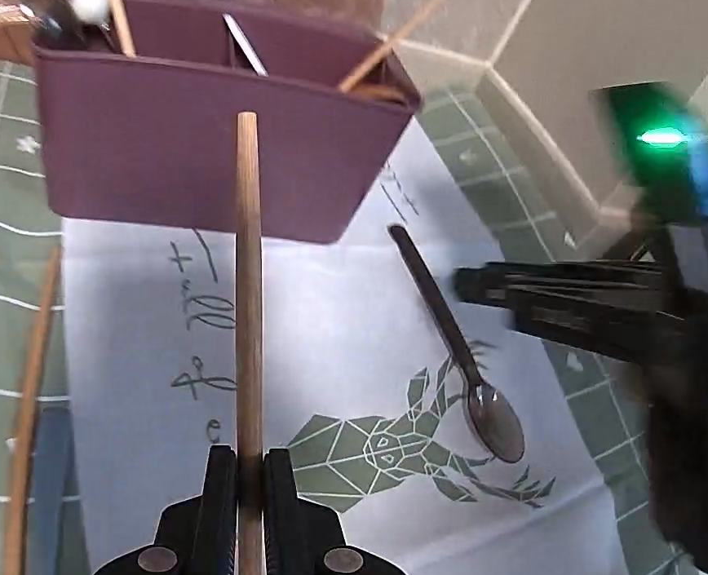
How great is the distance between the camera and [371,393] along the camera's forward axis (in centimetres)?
26.1

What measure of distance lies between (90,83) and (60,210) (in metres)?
0.09

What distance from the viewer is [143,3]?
22.5cm

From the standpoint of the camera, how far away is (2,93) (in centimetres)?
26.1

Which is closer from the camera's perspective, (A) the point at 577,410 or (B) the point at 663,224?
(B) the point at 663,224

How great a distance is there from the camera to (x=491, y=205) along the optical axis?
401 millimetres

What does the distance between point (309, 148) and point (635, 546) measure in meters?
0.32

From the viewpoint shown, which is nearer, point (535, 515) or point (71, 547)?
point (71, 547)

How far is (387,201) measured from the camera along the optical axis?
0.36 meters

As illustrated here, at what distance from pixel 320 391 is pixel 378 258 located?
105mm

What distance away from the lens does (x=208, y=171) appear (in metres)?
0.24

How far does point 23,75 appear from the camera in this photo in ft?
0.92

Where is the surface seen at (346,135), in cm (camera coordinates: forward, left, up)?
(24.2, 0.2, 7.5)

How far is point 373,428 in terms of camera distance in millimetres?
249

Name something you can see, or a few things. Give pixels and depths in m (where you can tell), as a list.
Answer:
- wooden chopstick (248,298)
- white mat (325,313): 0.278 m
- purple organizer (210,152): 0.233 m

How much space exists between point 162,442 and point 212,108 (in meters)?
0.15

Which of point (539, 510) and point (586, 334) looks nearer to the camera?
point (586, 334)

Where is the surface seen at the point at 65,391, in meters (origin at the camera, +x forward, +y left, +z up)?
(0.193, 0.127, -0.046)
